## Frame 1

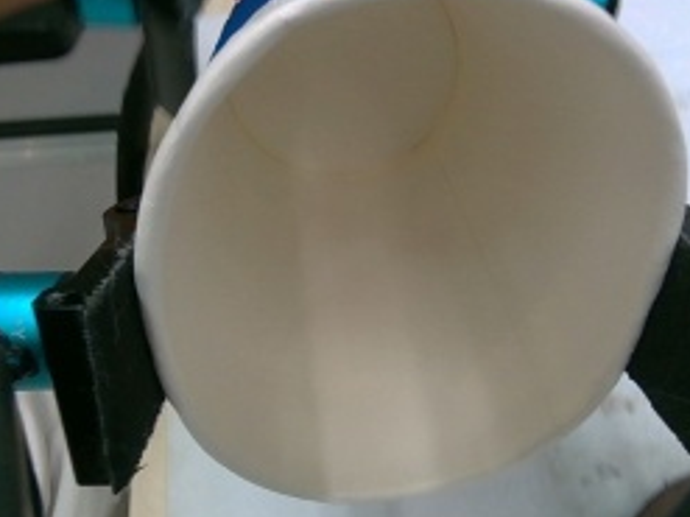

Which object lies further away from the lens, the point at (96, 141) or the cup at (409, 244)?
the point at (96, 141)
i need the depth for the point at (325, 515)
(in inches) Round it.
8 inches
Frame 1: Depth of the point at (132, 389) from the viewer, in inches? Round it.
3 inches
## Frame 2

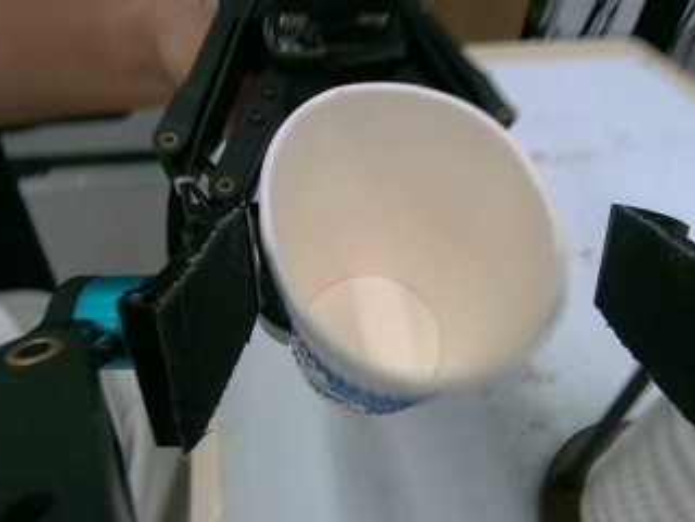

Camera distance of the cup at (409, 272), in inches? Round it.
6 inches
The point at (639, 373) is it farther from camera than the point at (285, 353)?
no
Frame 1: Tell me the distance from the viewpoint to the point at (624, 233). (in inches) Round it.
4 inches
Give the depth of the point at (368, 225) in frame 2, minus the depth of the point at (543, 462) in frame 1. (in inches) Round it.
-3 inches
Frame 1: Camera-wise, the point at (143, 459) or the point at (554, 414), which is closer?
the point at (554, 414)
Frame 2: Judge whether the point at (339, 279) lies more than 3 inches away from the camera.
yes
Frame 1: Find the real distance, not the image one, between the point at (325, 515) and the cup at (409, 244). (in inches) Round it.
5 inches
